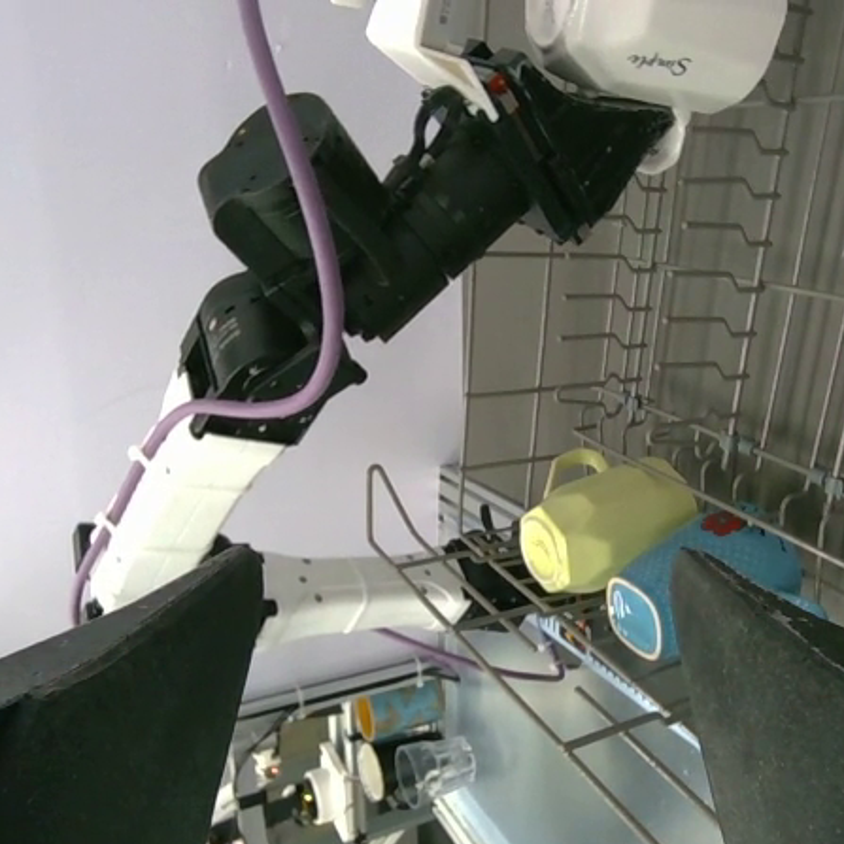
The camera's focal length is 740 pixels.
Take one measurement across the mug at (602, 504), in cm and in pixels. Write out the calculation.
True span ≈ 12.7 cm
Edge pixels: (527, 566), (659, 459)
Apparent span = √((659 - 527)² + (566 - 459)²) = 170 px
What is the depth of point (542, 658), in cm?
84.8
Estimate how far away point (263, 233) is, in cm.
32.0
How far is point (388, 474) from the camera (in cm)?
101.6
